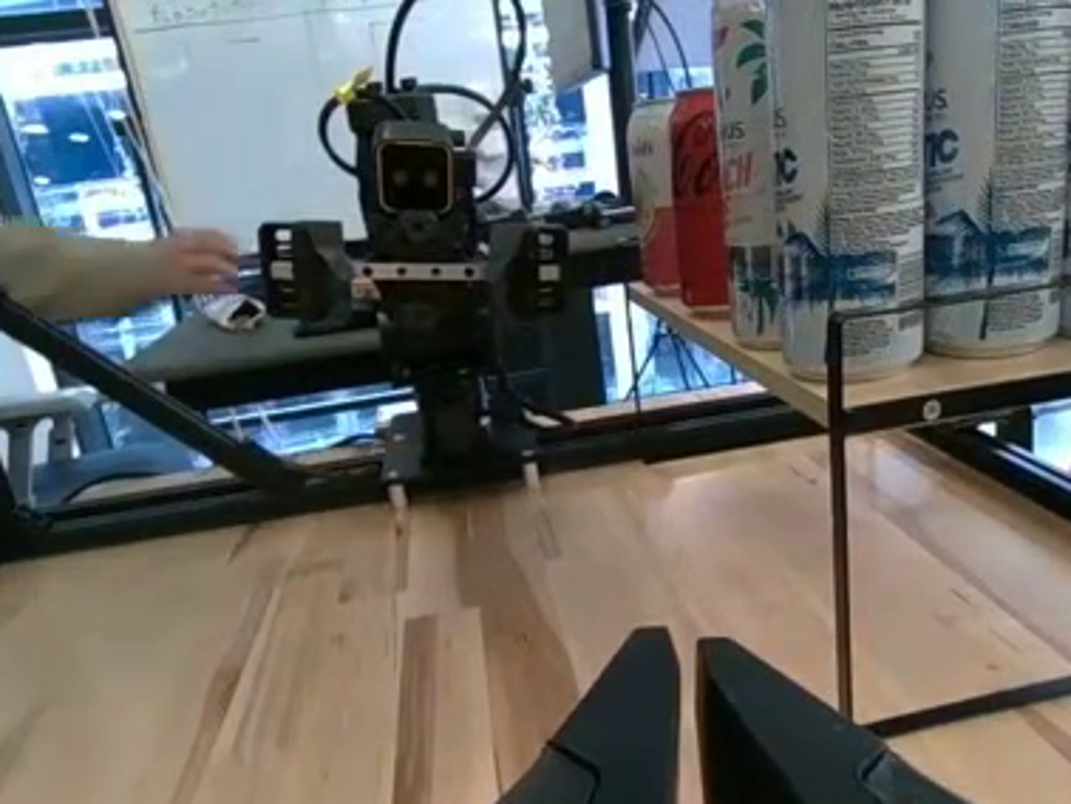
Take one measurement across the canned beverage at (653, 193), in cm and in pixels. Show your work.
Physical size ≈ 12.0 cm
Edges: (650, 100), (657, 292)
Apparent size = √((657 − 650)² + (292 − 100)²) = 192 px
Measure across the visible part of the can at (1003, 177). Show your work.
Physical size ≈ 5.2 cm
Edges: (924, 176), (1062, 179)
Apparent size = √((1062 − 924)² + (179 − 176)²) = 138 px
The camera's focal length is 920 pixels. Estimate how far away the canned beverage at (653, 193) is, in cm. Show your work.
Distance from the camera = focal length × physical size ÷ apparent size = 920 × 12.0 ÷ 192 = 57.5 cm
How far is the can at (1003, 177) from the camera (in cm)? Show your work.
Distance from the camera = focal length × physical size ÷ apparent size = 920 × 5.2 ÷ 138 = 34.7 cm
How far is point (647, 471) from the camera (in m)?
0.740
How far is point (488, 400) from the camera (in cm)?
76.1
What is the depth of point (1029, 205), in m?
0.352
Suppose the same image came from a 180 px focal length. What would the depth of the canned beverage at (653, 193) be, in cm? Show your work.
Distance from the camera = focal length × physical size ÷ apparent size = 180 × 12.0 ÷ 192 = 11.2 cm
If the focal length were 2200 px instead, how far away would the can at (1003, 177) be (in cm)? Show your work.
Distance from the camera = focal length × physical size ÷ apparent size = 2200 × 5.2 ÷ 138 = 82.9 cm
